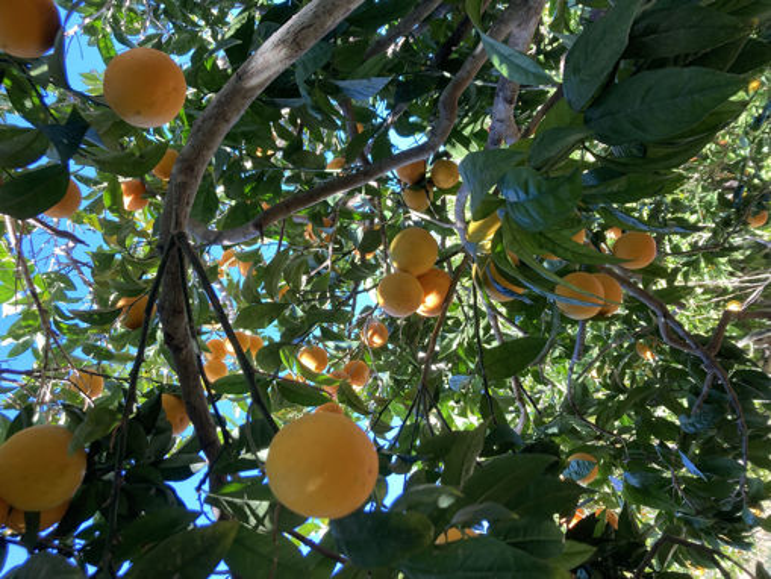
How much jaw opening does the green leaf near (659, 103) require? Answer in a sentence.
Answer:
My estimate is 0.047 metres.
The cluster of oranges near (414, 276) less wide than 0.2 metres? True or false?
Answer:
True
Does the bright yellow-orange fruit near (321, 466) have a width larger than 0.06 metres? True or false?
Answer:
True
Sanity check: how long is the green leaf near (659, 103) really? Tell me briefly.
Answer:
Maybe 0.108 metres.
